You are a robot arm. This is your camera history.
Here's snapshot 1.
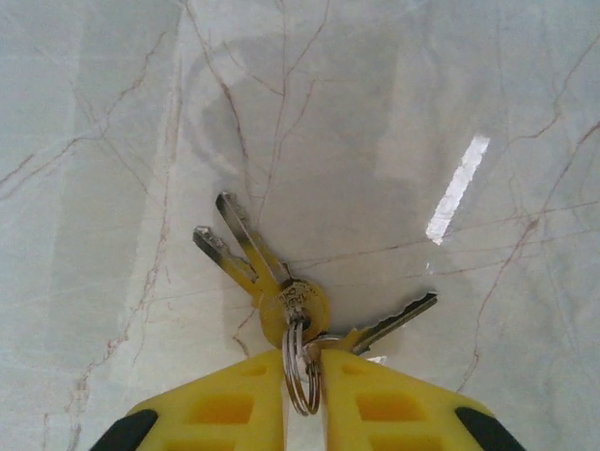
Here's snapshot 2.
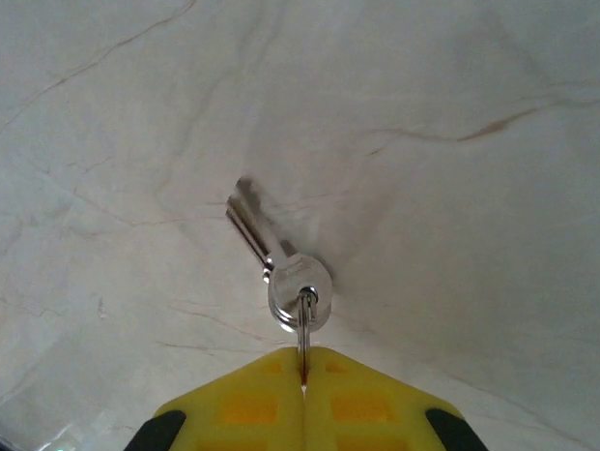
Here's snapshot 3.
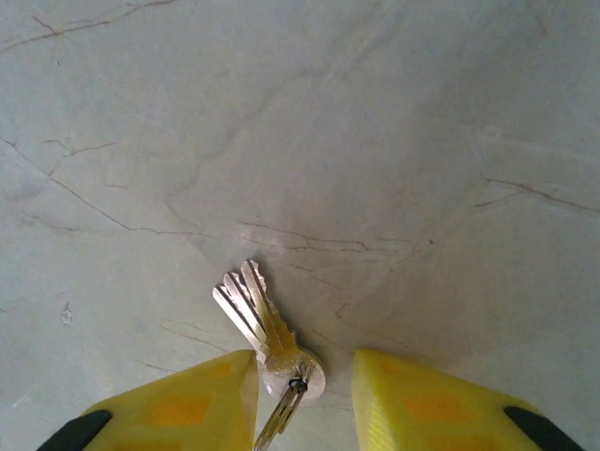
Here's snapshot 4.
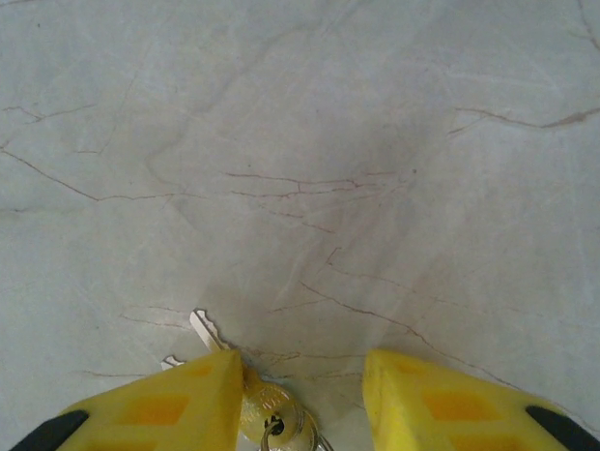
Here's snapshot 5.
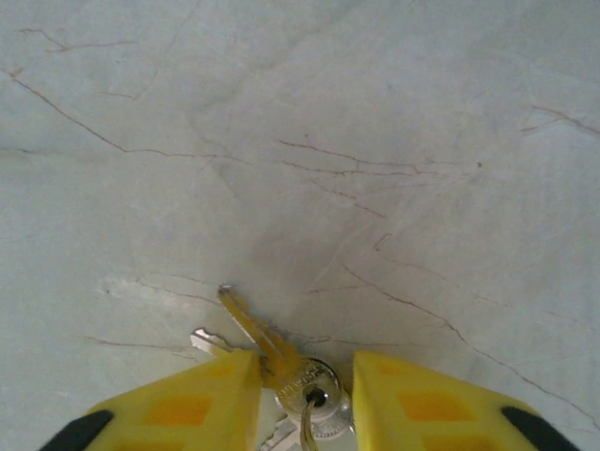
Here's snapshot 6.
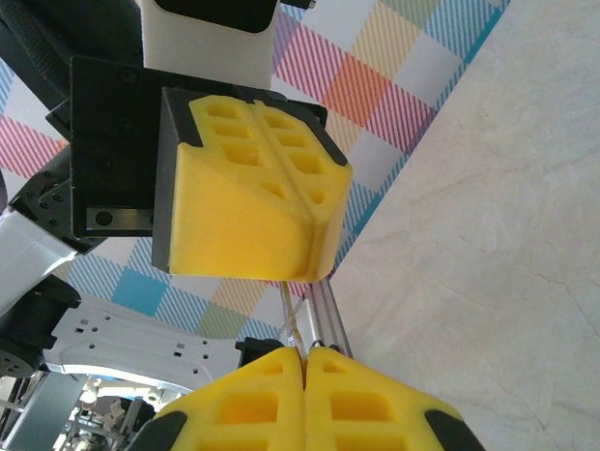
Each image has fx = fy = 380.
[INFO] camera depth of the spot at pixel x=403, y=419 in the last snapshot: 61 mm.
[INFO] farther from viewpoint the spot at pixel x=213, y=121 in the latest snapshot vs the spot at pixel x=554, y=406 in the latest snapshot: The spot at pixel x=554, y=406 in the latest snapshot.
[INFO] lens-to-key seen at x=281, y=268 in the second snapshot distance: 100 mm.
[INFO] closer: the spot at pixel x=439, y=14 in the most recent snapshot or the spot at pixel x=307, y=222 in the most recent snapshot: The spot at pixel x=307, y=222 in the most recent snapshot.
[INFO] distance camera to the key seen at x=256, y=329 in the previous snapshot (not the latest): 92 mm.
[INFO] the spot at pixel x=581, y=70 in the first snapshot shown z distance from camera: 72 mm.
